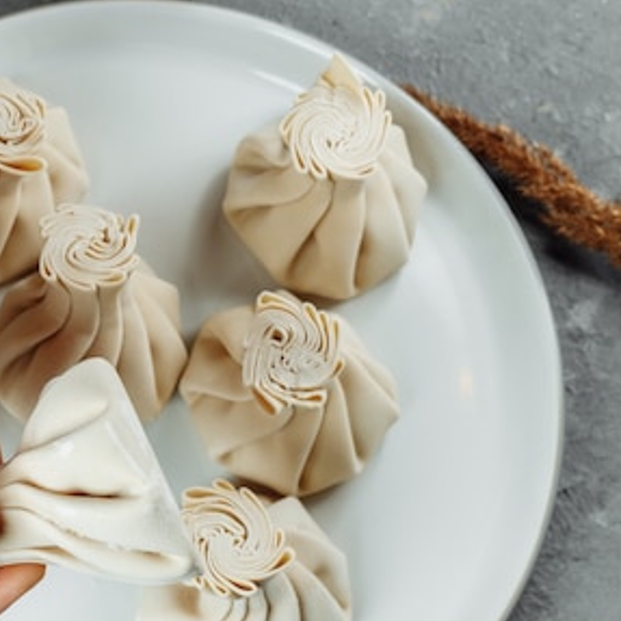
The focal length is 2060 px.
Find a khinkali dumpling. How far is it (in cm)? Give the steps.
Position in the image: (81, 492)
Opposite edges: (81, 364), (83, 572)
Size in the image = √((83 − 81)² + (572 − 364)²) = 208 px
Physical size ≈ 6.4 cm
Distance from the camera = focal length × physical size ÷ size in the image = 2060 × 6.4 ÷ 208 = 63.4 cm
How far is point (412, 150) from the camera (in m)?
0.833
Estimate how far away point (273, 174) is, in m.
0.819
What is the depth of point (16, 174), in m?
0.799
